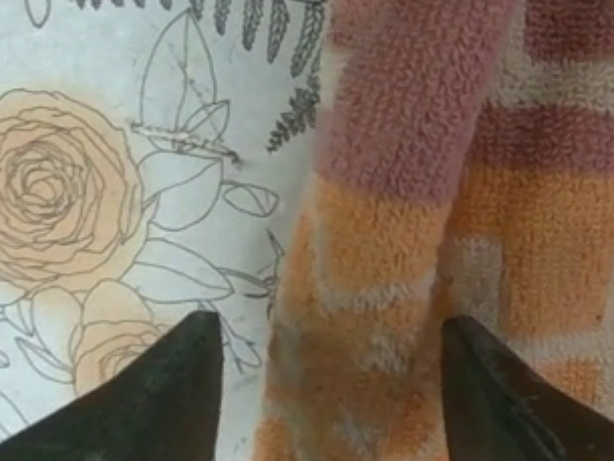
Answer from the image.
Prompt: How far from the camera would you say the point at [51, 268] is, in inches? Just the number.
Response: 6.8

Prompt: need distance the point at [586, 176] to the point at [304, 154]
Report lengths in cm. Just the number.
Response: 5.1

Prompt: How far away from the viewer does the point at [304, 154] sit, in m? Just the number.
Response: 0.162

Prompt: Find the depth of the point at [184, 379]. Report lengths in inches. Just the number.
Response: 4.5

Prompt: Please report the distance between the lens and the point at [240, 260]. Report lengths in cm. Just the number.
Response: 16.8

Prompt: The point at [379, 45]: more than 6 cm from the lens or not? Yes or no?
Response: Yes.

